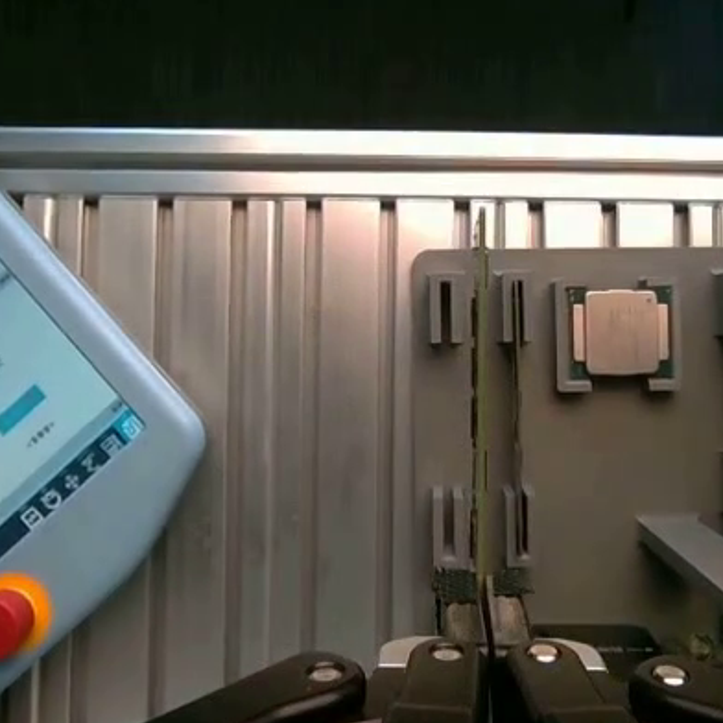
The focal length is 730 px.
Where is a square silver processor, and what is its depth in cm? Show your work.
Pixel: (620, 327)
Opposite edges: (620, 290), (620, 375)
Apparent size = 375 - 290 = 85 px
Real size: about 4.3 cm
Distance from the camera = focal length * real size / apparent size = 730 * 4.3 / 85 = 36.9 cm
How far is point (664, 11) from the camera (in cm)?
127.9
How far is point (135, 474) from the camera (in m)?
0.34
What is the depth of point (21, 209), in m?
0.39
